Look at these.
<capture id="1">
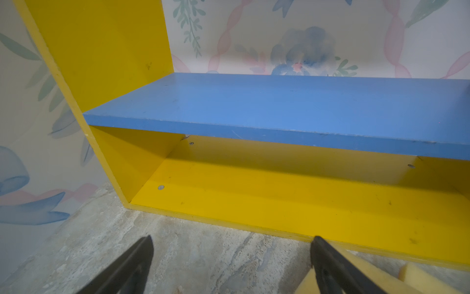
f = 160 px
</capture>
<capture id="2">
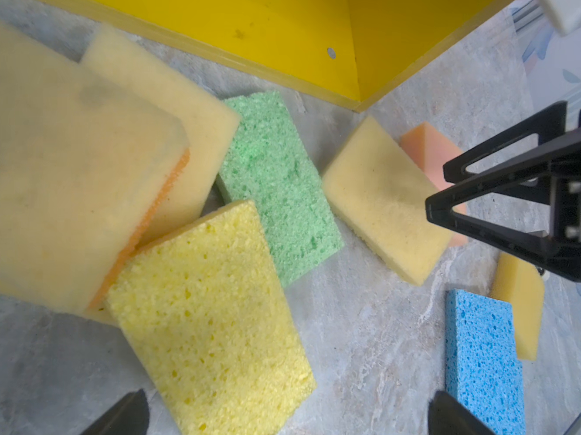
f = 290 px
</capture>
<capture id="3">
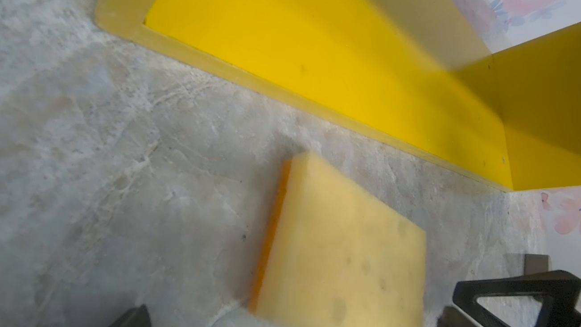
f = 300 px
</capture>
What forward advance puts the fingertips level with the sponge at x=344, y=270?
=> 41mm.
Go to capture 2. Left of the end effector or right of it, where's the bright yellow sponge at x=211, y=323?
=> Left.
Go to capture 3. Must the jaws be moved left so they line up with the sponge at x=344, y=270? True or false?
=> False.
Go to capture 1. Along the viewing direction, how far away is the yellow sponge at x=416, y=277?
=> 141mm.
